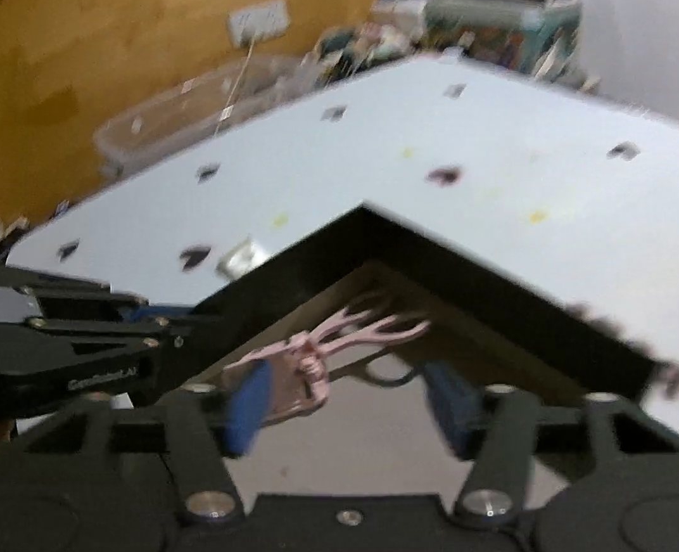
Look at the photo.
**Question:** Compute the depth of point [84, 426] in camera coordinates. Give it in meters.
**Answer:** 0.078

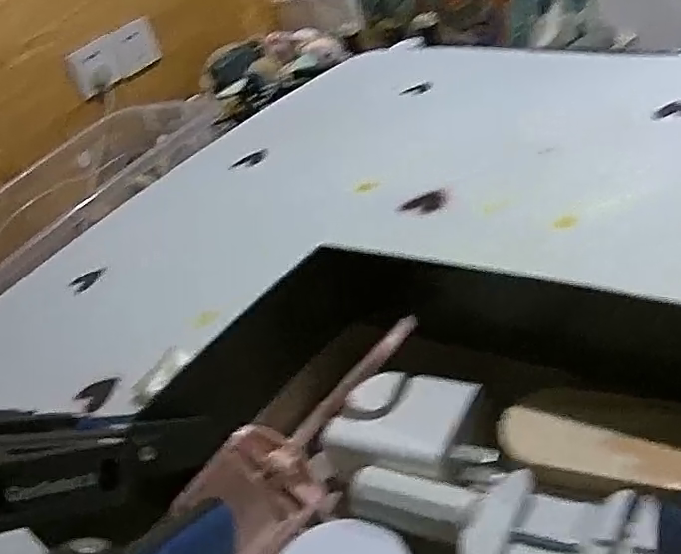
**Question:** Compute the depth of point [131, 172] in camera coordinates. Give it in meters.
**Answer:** 0.741

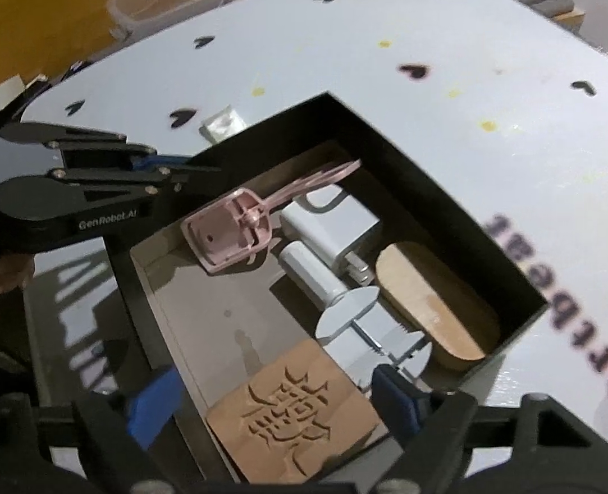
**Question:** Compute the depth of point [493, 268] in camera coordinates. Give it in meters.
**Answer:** 0.201

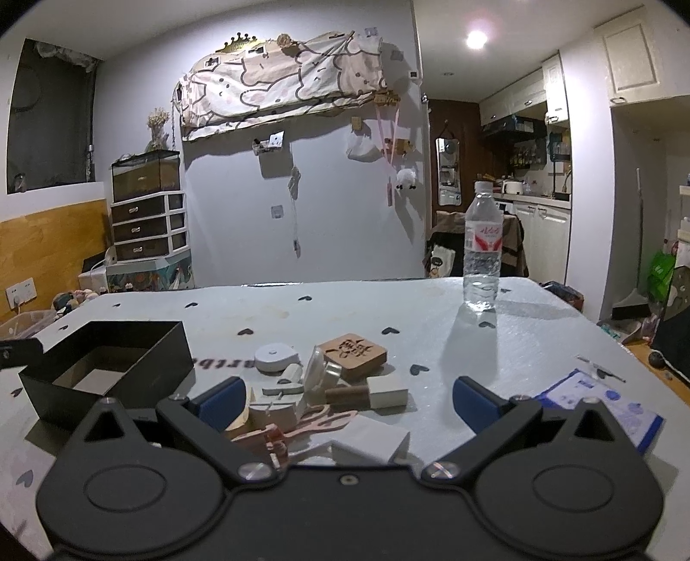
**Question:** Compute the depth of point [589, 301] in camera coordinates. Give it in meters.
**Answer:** 1.509

